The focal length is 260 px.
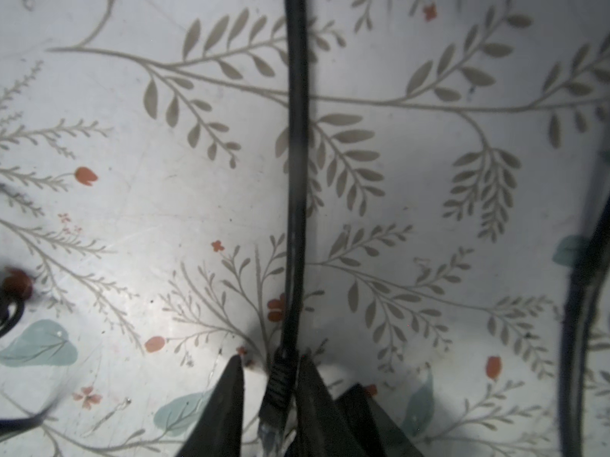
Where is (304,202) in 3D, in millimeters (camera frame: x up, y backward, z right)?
(8, -85, -1)

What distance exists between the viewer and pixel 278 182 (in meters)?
0.084

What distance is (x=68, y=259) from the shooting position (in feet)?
0.263

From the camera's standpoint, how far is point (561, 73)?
8.7cm

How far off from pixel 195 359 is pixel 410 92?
115 millimetres

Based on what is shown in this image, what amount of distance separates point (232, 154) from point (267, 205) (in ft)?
0.063

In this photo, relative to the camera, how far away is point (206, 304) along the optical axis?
9.1 cm

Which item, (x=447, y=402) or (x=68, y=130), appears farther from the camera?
(x=447, y=402)

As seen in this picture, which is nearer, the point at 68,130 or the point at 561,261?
the point at 68,130

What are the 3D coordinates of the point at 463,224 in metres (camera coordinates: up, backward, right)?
(0.002, -0.096, 0.053)

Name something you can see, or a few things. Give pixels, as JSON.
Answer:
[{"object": "clear-tipped black plug", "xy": [273, 398]}]

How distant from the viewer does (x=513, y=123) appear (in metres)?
0.089

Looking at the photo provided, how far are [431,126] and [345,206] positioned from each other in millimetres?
35

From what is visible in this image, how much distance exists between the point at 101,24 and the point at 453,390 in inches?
6.74

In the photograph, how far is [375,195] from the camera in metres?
0.089

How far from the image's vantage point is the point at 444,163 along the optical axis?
0.293ft

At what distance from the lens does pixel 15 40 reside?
0.063 m

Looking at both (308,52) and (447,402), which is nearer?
(308,52)
